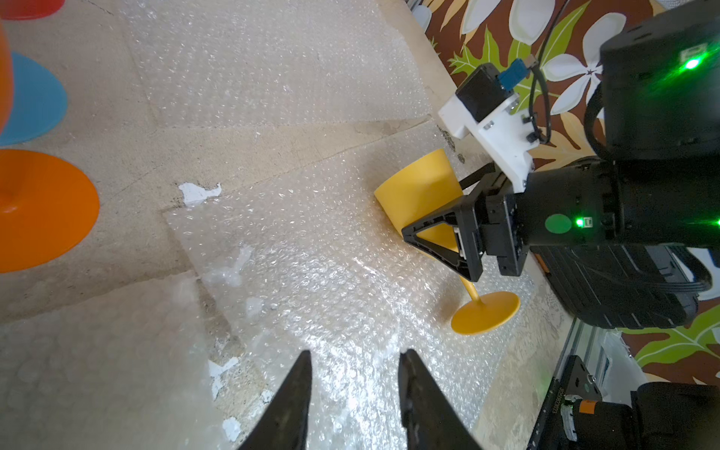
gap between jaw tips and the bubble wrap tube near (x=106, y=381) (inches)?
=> 6.2 in
